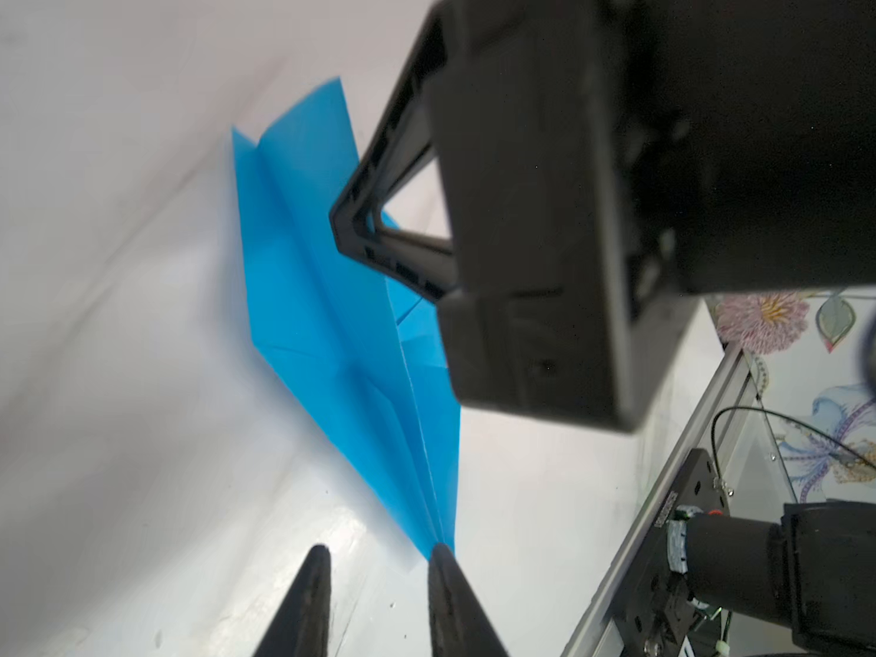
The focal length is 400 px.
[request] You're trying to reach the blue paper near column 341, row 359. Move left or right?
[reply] Left
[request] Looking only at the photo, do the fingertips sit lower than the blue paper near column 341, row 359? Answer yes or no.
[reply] Yes
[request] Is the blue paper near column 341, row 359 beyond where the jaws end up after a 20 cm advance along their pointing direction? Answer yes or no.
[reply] No
